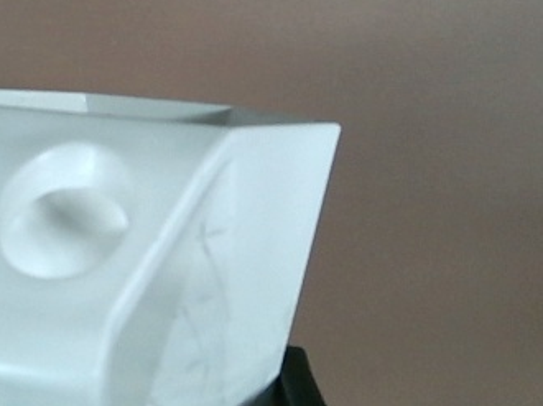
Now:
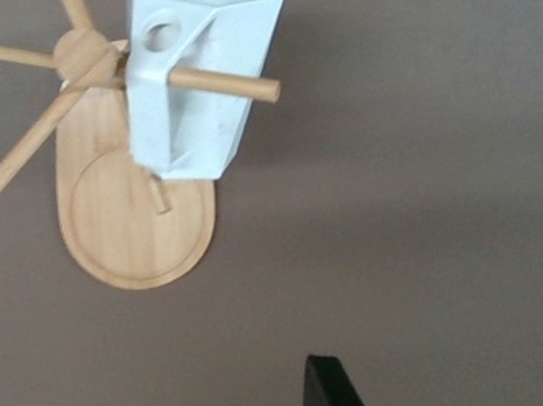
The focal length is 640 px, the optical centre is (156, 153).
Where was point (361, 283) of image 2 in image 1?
hidden
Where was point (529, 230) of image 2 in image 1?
hidden
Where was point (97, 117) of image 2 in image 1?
out of view
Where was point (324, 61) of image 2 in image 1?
out of view
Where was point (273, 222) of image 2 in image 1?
out of view
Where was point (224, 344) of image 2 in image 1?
out of view
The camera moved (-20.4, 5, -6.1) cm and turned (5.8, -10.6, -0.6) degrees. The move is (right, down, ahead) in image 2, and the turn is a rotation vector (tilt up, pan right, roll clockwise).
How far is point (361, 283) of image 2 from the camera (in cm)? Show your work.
In image 1: hidden, so can't triangulate
Depth ≈ 56.9 cm
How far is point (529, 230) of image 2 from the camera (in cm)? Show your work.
In image 1: hidden, so can't triangulate
Depth ≈ 56.0 cm
